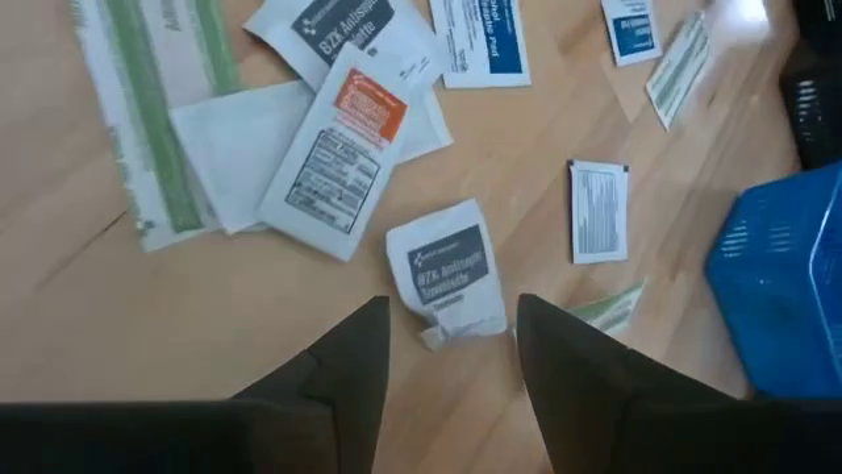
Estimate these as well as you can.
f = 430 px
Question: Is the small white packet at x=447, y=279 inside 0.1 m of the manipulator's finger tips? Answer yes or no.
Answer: Yes

